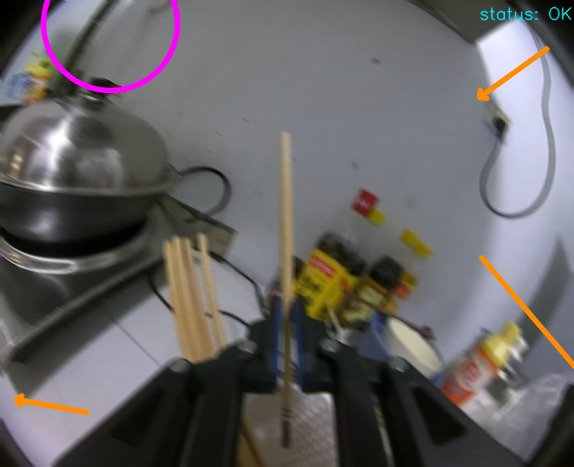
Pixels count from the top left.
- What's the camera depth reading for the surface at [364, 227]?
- about 0.355m
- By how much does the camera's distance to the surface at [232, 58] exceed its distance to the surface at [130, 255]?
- about 0.126m
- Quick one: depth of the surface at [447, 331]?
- about 0.445m
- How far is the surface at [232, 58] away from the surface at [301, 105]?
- about 0.202m
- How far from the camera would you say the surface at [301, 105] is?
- about 0.361m
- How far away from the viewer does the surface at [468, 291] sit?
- about 0.407m
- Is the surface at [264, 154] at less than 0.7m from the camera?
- yes
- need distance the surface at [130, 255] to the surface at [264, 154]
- about 0.300m
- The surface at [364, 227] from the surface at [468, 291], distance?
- about 0.370m
